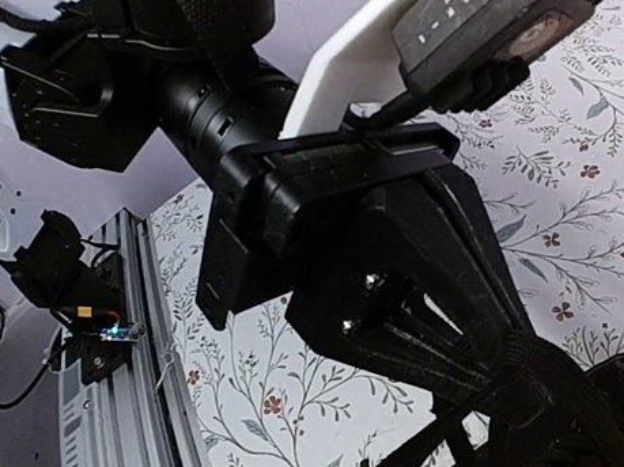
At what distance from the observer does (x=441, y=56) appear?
0.325 ft

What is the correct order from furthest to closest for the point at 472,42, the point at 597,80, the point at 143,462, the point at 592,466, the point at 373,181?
the point at 597,80 > the point at 143,462 > the point at 592,466 > the point at 373,181 > the point at 472,42

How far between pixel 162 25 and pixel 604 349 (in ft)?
0.939

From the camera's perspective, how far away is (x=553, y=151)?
36.3 cm

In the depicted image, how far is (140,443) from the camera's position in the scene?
0.358 metres

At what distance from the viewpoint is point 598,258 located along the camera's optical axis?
279mm

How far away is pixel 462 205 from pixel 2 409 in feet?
1.906

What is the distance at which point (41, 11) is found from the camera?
0.660 ft

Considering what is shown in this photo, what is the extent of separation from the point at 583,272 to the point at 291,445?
0.235 metres

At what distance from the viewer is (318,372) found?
328mm

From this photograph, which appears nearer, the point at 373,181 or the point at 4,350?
the point at 373,181

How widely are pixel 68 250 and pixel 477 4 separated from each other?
0.464 meters

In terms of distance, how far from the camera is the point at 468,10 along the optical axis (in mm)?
90

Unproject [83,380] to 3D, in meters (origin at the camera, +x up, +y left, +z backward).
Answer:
(-0.154, 0.246, -0.438)

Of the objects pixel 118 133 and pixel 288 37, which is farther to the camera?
pixel 288 37

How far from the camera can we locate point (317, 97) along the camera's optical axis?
0.125 meters

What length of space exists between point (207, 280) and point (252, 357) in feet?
0.803

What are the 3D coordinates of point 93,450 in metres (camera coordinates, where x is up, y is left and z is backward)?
(-0.201, 0.211, -0.373)

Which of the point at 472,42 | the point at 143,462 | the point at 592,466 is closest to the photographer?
the point at 472,42

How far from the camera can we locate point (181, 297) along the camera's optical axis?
18.33 inches

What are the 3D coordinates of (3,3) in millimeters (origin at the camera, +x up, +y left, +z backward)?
(129, 175, -200)
